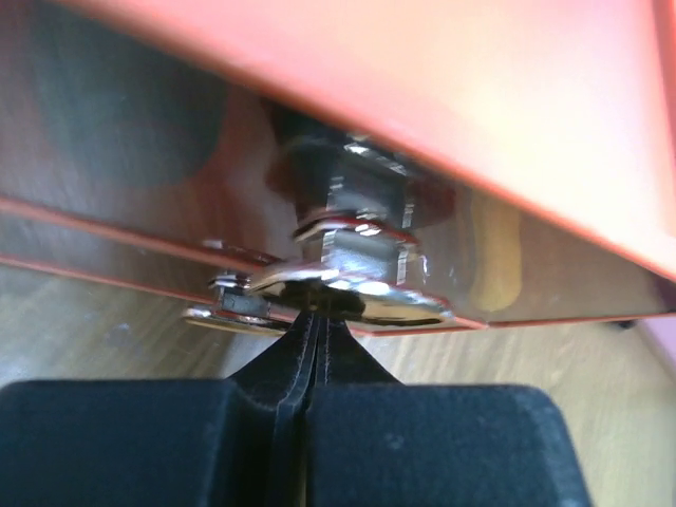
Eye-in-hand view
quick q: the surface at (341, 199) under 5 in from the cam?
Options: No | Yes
Yes

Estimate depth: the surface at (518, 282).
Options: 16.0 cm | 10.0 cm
10.0 cm

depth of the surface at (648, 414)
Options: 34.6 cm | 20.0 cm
34.6 cm

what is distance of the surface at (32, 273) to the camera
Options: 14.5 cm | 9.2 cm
14.5 cm

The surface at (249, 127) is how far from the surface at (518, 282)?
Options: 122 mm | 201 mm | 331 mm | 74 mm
74 mm

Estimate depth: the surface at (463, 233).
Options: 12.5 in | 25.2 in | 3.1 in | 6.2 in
3.1 in

